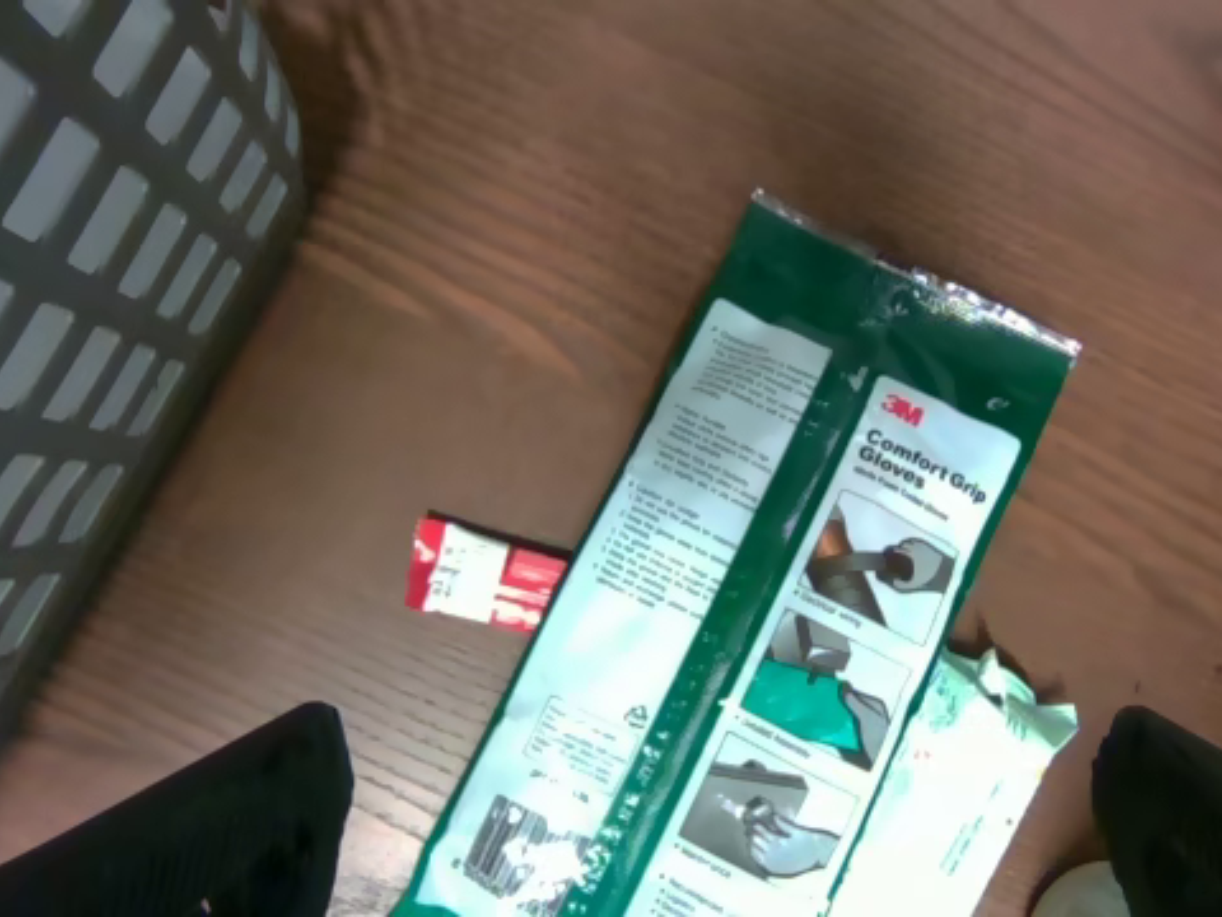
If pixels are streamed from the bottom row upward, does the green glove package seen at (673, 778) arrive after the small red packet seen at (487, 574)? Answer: no
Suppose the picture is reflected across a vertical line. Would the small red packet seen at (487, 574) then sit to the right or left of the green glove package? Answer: right
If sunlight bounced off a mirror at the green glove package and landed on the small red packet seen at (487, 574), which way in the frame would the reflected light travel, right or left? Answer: left
